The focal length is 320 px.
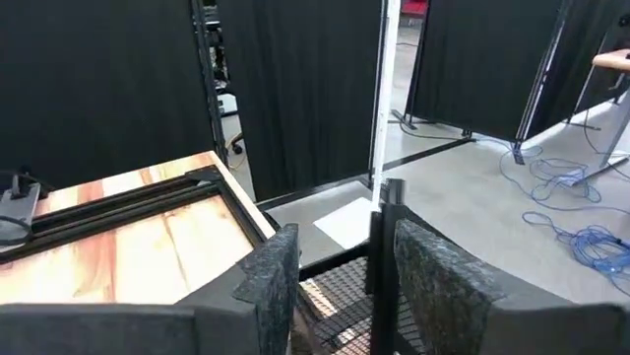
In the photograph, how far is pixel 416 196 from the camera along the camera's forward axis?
71.45 inches

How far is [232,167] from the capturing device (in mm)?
2062

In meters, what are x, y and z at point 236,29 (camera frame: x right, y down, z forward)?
(-0.308, -0.580, 1.222)

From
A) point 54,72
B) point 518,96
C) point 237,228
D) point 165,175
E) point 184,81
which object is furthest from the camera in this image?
point 518,96

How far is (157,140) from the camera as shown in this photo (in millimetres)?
1239

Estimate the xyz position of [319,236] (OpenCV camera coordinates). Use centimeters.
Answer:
(1.6, 28.1, 156.7)

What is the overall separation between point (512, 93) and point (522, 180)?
2.086 ft

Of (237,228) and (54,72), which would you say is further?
(54,72)

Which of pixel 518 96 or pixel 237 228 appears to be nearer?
pixel 237 228

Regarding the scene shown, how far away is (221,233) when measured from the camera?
50.1cm

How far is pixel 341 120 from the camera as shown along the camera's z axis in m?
1.641

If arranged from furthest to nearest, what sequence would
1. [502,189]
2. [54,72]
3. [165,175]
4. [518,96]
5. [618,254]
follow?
[518,96] > [502,189] > [618,254] > [54,72] > [165,175]

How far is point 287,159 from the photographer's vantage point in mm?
1621

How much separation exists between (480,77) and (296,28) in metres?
1.563

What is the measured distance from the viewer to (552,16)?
1.837 m

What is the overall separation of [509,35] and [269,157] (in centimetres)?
174.2

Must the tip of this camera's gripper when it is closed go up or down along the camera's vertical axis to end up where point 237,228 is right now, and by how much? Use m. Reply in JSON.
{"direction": "down", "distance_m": 0.061}

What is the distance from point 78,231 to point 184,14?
87.9 cm

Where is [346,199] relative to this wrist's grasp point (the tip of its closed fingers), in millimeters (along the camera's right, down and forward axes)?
(159, 99, 1700)

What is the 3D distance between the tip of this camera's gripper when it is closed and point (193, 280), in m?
0.377

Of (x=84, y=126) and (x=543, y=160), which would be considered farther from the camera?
(x=543, y=160)

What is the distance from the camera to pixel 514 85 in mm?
2109

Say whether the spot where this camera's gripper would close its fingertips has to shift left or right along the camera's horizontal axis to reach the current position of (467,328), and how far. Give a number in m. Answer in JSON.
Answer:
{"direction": "right", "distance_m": 0.020}

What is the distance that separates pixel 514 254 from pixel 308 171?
105.1 cm

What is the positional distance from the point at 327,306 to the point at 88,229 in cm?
40.5

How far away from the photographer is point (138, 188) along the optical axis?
23.06 inches

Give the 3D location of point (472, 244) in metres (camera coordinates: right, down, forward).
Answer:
(0.730, 0.304, 1.478)
